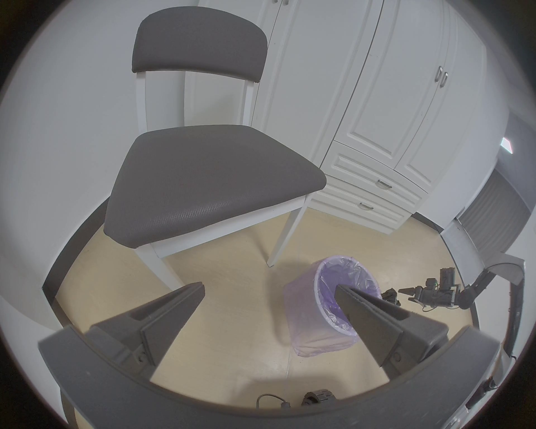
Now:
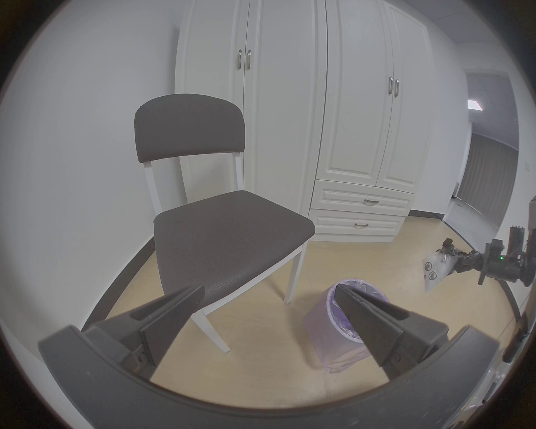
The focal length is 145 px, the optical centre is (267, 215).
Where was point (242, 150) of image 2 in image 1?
[257, 79]
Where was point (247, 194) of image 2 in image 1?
[253, 130]
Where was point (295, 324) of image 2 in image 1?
[273, 291]
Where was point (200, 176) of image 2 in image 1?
[204, 108]
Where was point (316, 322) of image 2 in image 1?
[297, 294]
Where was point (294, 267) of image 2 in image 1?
[286, 229]
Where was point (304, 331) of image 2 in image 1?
[281, 300]
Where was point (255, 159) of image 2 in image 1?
[270, 99]
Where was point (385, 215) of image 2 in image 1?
[392, 205]
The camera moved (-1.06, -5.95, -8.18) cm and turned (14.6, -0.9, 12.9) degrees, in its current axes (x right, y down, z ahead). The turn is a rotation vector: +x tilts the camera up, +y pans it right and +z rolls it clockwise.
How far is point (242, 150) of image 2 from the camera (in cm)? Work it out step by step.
Match in image 1: (257, 79)
Lens distortion: too large to triangulate
Estimated depth ≈ 55.5 cm
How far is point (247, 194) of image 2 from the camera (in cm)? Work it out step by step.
Match in image 1: (253, 130)
Lens distortion: too large to triangulate
Estimated depth ≈ 55.7 cm
